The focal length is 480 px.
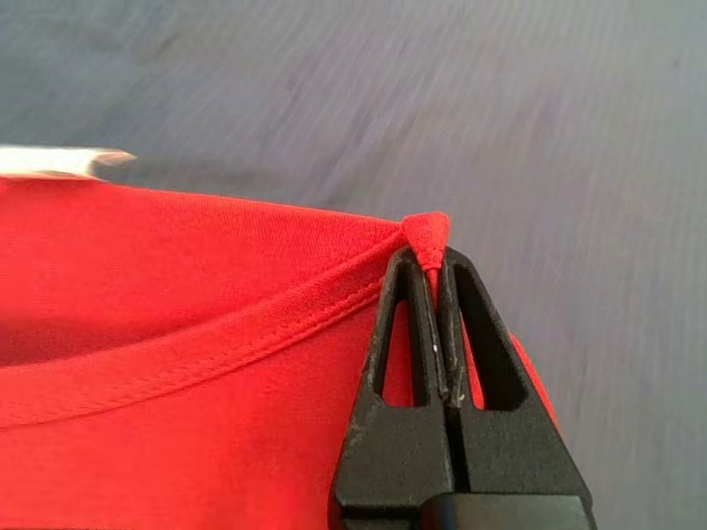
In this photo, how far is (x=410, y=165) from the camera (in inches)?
9.10

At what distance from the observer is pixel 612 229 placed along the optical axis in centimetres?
22.6

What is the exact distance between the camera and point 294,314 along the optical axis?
0.524 feet

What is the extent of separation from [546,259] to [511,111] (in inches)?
3.43

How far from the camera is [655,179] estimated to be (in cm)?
24.0

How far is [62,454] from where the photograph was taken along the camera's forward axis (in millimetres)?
148

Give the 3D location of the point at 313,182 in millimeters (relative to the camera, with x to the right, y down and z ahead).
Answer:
(-18, -39, 223)

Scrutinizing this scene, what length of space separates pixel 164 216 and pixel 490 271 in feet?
0.447

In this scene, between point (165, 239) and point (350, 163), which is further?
point (350, 163)

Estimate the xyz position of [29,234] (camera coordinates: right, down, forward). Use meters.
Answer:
(-0.112, -0.011, 0.171)

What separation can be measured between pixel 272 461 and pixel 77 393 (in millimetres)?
64

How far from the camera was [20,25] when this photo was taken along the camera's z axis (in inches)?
9.68

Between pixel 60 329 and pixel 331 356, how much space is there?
0.089 meters

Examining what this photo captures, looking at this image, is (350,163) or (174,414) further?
(350,163)

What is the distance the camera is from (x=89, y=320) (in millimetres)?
163

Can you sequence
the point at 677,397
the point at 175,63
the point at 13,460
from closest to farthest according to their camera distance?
the point at 13,460
the point at 677,397
the point at 175,63

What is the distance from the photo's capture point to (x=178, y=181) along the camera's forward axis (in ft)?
0.714

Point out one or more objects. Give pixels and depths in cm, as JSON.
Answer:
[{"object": "shirt", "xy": [134, 294], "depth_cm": 16.5}]
